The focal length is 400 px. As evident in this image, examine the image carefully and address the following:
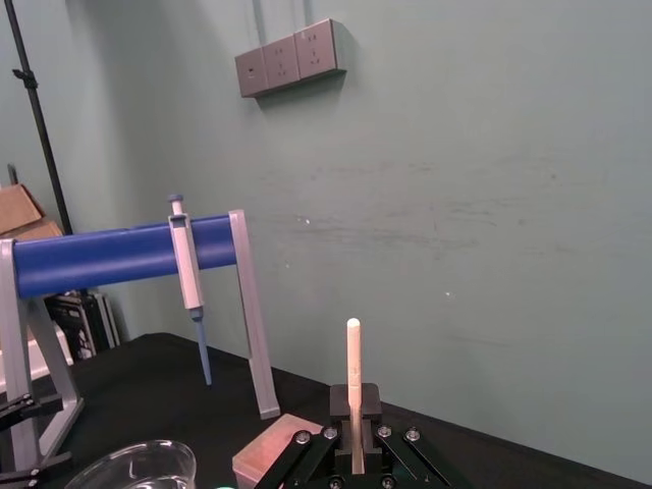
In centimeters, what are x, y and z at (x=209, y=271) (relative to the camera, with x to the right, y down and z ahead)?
(-36.1, 6.1, 120.0)

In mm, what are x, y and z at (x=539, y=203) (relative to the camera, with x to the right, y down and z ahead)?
(328, -75, 625)

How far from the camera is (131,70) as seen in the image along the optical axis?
1169mm

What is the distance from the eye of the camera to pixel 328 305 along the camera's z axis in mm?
940

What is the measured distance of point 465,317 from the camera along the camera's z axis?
745 mm

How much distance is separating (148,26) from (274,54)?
0.512 metres

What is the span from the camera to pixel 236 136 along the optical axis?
0.978 metres

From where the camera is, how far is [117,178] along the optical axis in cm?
136.8

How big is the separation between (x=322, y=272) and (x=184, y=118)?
57.3 cm

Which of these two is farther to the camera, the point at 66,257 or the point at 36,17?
the point at 36,17

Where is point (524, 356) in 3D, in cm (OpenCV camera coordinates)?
(33.9, 18.3, 69.5)

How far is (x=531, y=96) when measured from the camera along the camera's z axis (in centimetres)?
59.7

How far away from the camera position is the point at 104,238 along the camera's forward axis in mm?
498

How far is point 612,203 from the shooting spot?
568mm

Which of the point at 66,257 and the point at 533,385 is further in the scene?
the point at 533,385

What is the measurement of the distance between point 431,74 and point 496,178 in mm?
207

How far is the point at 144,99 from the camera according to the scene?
116.7 centimetres

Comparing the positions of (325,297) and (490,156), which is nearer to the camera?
(490,156)

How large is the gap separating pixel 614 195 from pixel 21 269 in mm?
783

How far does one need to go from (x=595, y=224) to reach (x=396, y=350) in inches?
17.52

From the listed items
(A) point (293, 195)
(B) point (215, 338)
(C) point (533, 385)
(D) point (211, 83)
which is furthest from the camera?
(B) point (215, 338)

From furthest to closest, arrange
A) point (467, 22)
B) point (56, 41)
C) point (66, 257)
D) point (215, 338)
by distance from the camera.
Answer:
point (56, 41) > point (215, 338) > point (467, 22) > point (66, 257)

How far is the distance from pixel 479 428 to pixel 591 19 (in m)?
0.708
